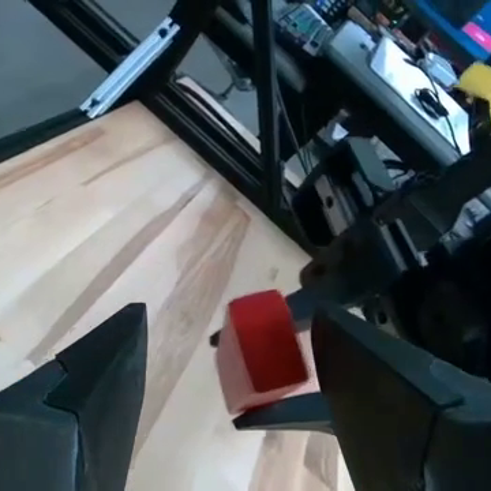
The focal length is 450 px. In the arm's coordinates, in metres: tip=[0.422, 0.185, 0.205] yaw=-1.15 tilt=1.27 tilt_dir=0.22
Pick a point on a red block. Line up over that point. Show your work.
Red block: pixel (258, 356)
Spot straight below the gripper: (225, 326)
Offset right in the image ≈ 0.010 m
Offset up in the image ≈ -0.005 m
Image right, in the arm's axes = (cos(yaw), sin(yaw)) = (cos(-1.15), sin(-1.15)) = (0.408, -0.913)
Image up, in the arm's axes = (-sin(yaw), cos(yaw)) = (0.913, 0.408)
Move = offset right * image right + offset up * image up = 0.010 * (0.408, -0.913) + (-0.005) * (0.913, 0.408) = (0.000, -0.011) m
Target = tip + move = (0.422, 0.185) + (0.000, -0.011) = (0.422, 0.174) m
Length of the move = sqrt(0.000^2 + (-0.011)^2) = 0.011 m
Already lined up (within 0.02 m)? 0.011 < 0.02, so yes
